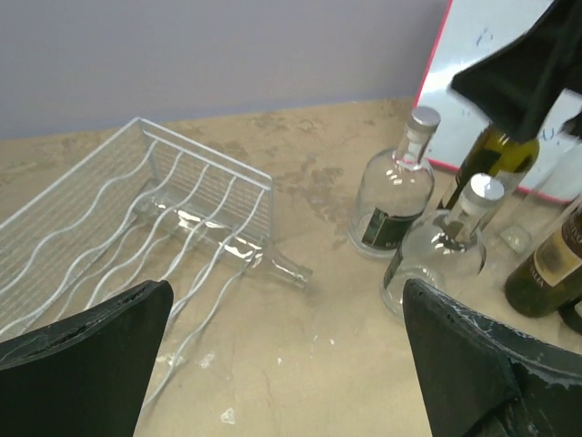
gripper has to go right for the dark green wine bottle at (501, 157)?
yes

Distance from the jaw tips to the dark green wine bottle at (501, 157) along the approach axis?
about 11.3 in

